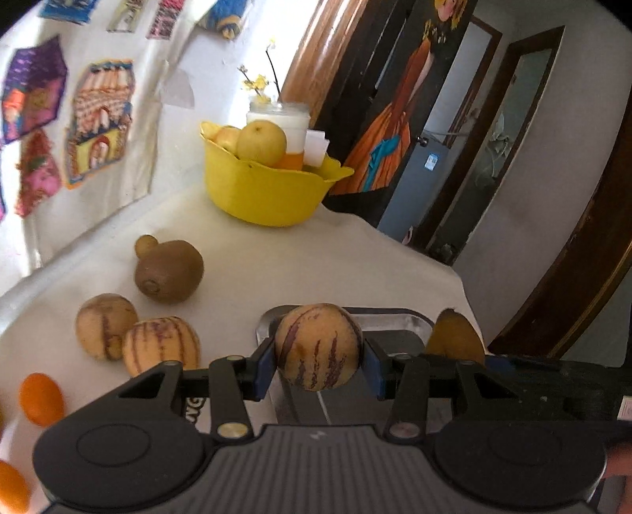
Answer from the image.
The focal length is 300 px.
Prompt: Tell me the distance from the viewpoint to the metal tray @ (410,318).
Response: About 322 mm.

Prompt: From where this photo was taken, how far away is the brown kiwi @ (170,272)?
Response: 210 mm or so.

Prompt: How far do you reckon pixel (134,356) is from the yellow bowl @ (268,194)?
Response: Somewhere around 242 mm.

